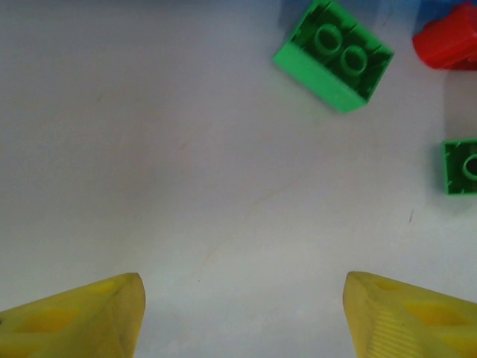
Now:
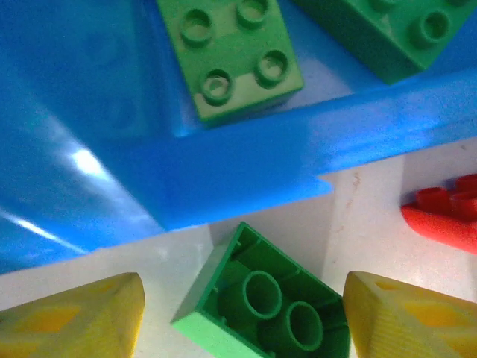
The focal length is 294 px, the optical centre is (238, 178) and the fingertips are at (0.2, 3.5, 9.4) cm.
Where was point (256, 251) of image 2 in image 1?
[326, 15]
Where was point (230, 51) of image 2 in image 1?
out of view
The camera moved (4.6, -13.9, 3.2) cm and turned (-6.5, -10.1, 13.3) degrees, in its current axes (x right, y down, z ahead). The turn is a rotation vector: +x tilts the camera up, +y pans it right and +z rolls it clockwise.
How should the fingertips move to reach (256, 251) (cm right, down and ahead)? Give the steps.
Same point in image 1: (326, 15)
Lens distortion: small
With the camera's turn undone = (326, 15) rotated by (6.5, 10.1, -13.3) degrees = (344, -69)
Disparity in y = -69 − 251 = -320 px
Pixels from centre = -69 − 178 = -247 px
Depth = (focal length × move down − pixels from centre × move ahead) / disparity = (294 × (-13.9) − (-247) × 3.2) / (-320) = (-4086.6 − (-790.4)) / (-320) = -3296.2 / (-320) = 10.3 cm
Right of the camera = (x − centre x) × depth / focal length = (256 − 238) × 10.3 / 294 = 0.6 cm
Down from the camera = (y − centre y) × depth / focal length = (251 − 178) × 10.3 / 294 = 2.6 cm
Offset = (right, down, depth) − fingertips = (0.6, 2.6, 10.3) − (0.2, 3.5, 9.4) = (0.4, -0.9, 0.9) cm
Would the fingertips close on that exact spot? maybe
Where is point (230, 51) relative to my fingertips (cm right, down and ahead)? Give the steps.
Same point in image 1: out of view, so can't triangulate
Depth ≈ 7.7 cm
Right of the camera = (x − centre x) × depth / focal length = (230 − 238) × 7.7 / 294 = -0.2 cm
Down from the camera = (y − centre y) × depth / focal length = (51 − 178) × 7.7 / 294 = -3.3 cm
Offset = (right, down, depth) − fingertips = (-0.2, -3.3, 7.7) − (0.2, 3.5, 9.4) = (-0.4, -6.8, -1.7) cm
Would the fingertips close on that exact spot? no
